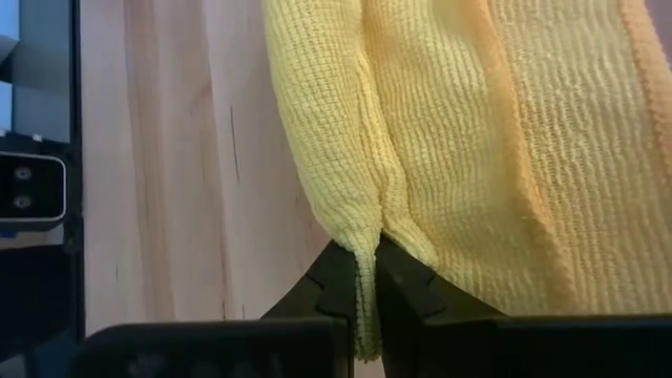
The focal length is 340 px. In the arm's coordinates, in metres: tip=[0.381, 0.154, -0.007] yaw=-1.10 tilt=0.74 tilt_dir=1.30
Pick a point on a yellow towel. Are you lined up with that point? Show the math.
Yellow towel: at (477, 109)
Spot straight below the gripper: (366, 246)
Error right in the picture ≈ 0.035 m
Error up in the picture ≈ 0.037 m
Picture right, in the arm's axes = (cos(yaw), sin(yaw)) = (cos(-1.10), sin(-1.10)) = (0.454, -0.891)
Picture up, in the arm's axes = (-sin(yaw), cos(yaw)) = (0.891, 0.454)
Move = error right × picture right + error up × picture up = 0.035 × (0.454, -0.891) + 0.037 × (0.891, 0.454) = (0.049, -0.014) m
Target = tip + move = (0.381, 0.154) + (0.049, -0.014) = (0.430, 0.140) m
Length of the move = √(0.049² + (-0.014)²) = 0.051 m
Lined up (within 0.02 m)? 0.051 ≥ 0.02, so no
